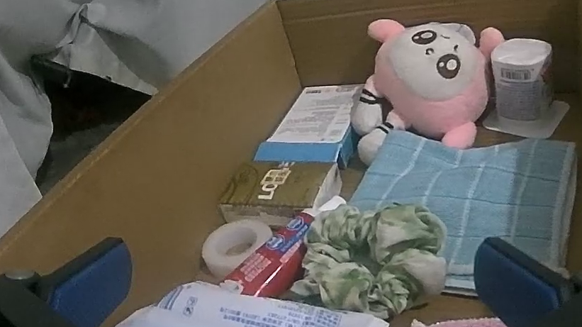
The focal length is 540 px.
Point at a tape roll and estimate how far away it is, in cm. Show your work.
Position in the image: (232, 246)
Edge pixels: (205, 266), (258, 219)
Apparent size = √((258 - 205)² + (266 - 219)²) = 71 px
True size ≈ 4.9 cm
Depth = focal length · true size / apparent size = 540 · 4.9 / 71 = 37.3 cm
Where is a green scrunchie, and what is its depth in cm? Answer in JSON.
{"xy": [373, 260], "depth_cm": 30.4}
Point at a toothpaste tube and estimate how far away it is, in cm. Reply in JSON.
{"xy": [274, 257], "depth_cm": 33.0}
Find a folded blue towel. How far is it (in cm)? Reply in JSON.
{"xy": [483, 196], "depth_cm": 33.5}
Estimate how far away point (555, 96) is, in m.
0.425
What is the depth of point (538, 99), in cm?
39.8
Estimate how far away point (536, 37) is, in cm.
42.3
